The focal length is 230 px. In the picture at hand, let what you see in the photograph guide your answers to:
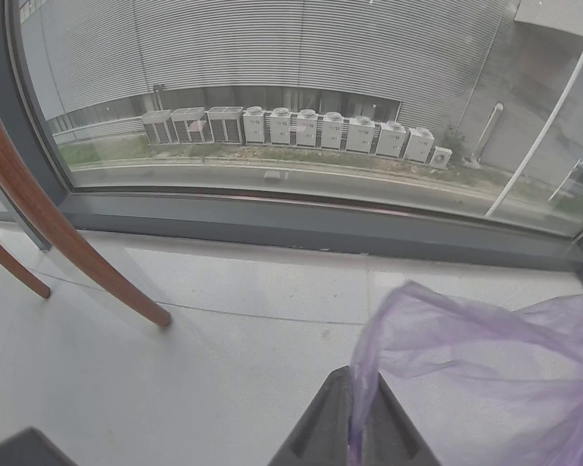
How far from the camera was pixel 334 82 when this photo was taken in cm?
29.9

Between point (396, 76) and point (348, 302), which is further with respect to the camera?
point (348, 302)

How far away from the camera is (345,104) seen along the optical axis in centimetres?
31.3

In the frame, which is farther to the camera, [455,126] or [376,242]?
[376,242]

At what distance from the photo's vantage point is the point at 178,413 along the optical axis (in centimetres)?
26.4

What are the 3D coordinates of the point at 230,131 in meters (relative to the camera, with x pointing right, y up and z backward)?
(-0.103, 0.164, -0.374)

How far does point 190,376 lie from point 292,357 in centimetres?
15.2

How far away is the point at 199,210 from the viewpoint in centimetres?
43.8

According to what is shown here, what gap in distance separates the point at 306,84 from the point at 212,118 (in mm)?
158

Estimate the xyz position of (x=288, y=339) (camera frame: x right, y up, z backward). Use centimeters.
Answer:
(-0.9, -15.6, -32.8)

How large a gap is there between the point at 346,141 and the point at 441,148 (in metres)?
0.156

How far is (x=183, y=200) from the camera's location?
0.458 m

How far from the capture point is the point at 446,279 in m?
0.374

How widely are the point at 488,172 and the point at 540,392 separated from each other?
376mm

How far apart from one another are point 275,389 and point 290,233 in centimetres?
24.8

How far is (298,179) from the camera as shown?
413 mm

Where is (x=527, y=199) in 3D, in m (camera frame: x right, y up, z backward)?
(0.466, 0.080, -0.320)

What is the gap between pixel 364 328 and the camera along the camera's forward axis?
33.4 cm

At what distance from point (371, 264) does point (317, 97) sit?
0.960 feet

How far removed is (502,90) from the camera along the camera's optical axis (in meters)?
0.222
